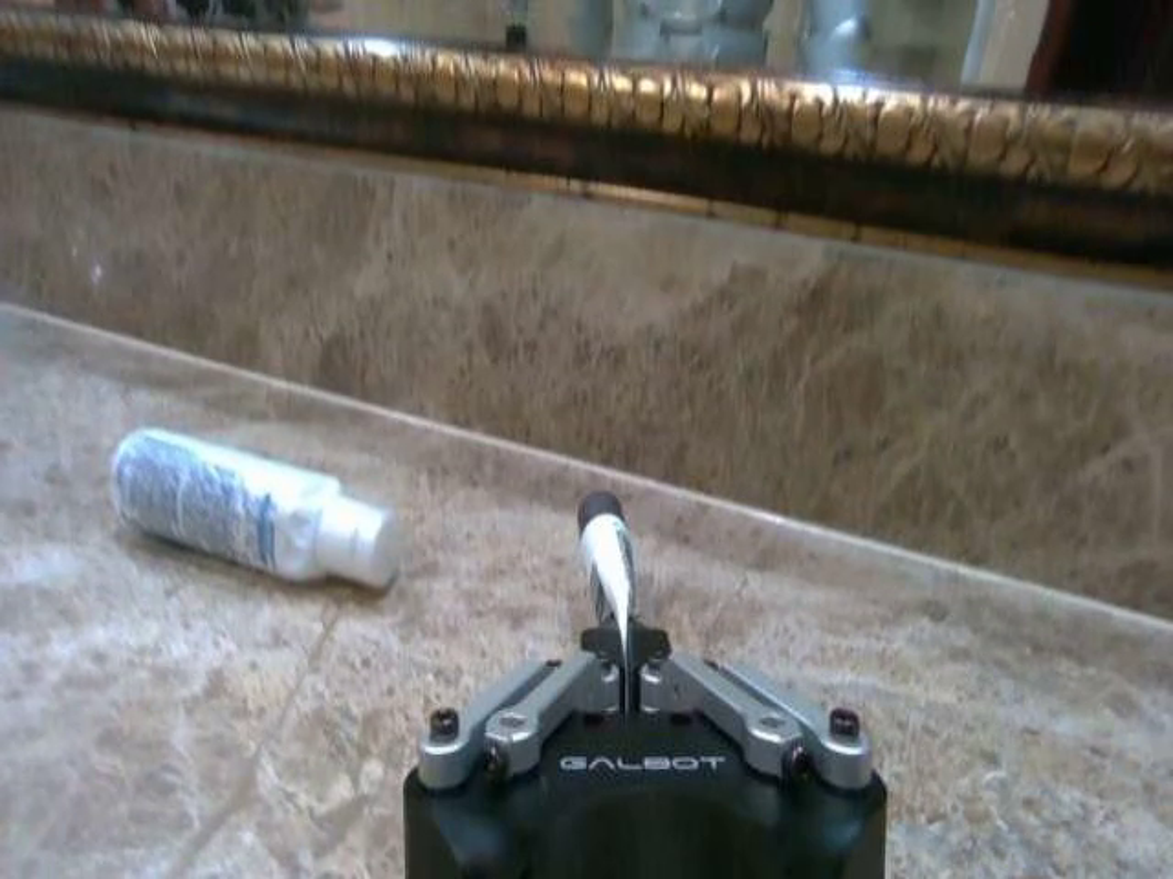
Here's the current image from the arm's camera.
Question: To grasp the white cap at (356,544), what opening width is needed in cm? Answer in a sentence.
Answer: Edge to edge, the white cap at (356,544) spans 3.5 centimeters.

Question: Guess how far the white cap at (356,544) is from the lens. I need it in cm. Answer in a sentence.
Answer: The distance from the camera to the white cap at (356,544) is 26.2 centimeters.

